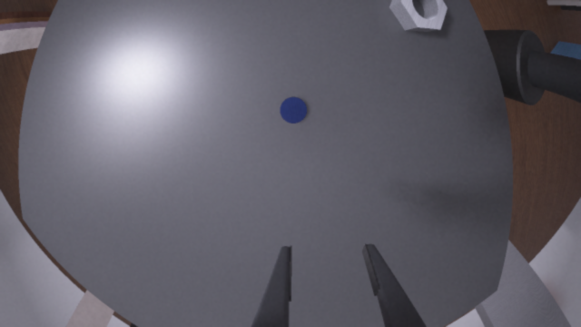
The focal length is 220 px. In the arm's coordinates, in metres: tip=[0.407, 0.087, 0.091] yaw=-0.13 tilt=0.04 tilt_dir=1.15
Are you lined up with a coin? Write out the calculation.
Coin: pixel (293, 110)
Where the gripper would land: (312, 169)
Offset right in the image ≈ -0.017 m
Offset up in the image ≈ 0.051 m
Image right, in the arm's axes = (cos(yaw), sin(yaw)) = (cos(-0.13), sin(-0.13)) = (0.992, -0.130)
Image up, in the arm's axes = (-sin(yaw), cos(yaw)) = (0.130, 0.992)
Move = offset right · image right + offset up · image up = -0.017 · (0.992, -0.130) + 0.051 · (0.130, 0.992) = (-0.010, 0.053) m
Target = tip + move = (0.407, 0.087) + (-0.010, 0.053) = (0.397, 0.140) m
Length of the move = √((-0.010)² + 0.053²) = 0.054 m
Lined up (within 0.02 m)? 0.054 ≥ 0.02, so no
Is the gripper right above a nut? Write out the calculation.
Nut: pixel (414, 20)
Where the gripper would land: (312, 169)
Offset right in the image ≈ 0.068 m
Offset up in the image ≈ 0.129 m
Image right, in the arm's axes = (cos(yaw), sin(yaw)) = (cos(-0.13), sin(-0.13)) = (0.992, -0.130)
Image up, in the arm's axes = (-sin(yaw), cos(yaw)) = (0.130, 0.992)
Move = offset right · image right + offset up · image up = 0.068 · (0.992, -0.130) + 0.129 · (0.130, 0.992) = (0.084, 0.119) m
Target = tip + move = (0.407, 0.087) + (0.084, 0.119) = (0.491, 0.206) m
Length of the move = √(0.084² + 0.119²) = 0.146 m
Lined up (within 0.02 m)? 0.146 ≥ 0.02, so no
